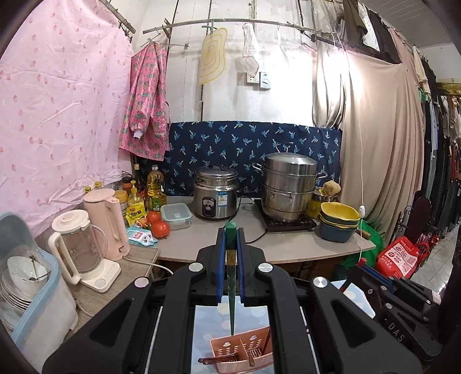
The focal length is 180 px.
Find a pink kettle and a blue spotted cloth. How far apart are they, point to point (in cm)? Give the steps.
Pink kettle: pixel (103, 208), depth: about 46.1 cm
Blue spotted cloth: pixel (236, 144), depth: about 108.9 cm
Offset in the image plane: about 55.5 cm
Depth offset = 108.9 - 46.1 = 62.8 cm
Straight-line distance = sqrt(offset in the image plane^2 + depth offset^2) = sqrt(55.5^2 + 62.8^2) = 83.8 cm
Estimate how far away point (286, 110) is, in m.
1.138
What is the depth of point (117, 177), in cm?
88.9
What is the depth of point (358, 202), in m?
1.034
